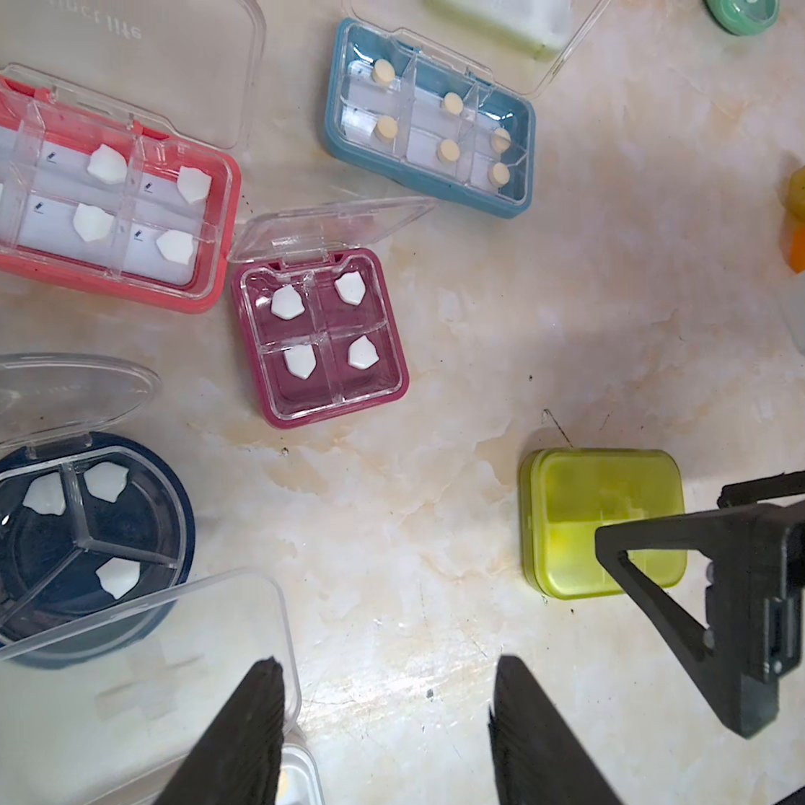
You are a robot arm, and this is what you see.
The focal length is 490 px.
### Gripper needs to face the white pillbox at 125,697. What's the shift across and up/down in millimeters? No need to be exact.
94 mm to the left and 79 mm down should do it.

### distance gripper fingertips→the navy round pillbox at 71,541 in millimeters? No need to be exact.
131 mm.

### Estimate depth: the white pillbox at 125,697. (Unit: millimeters) No need to be exact.
Roughly 180 mm.

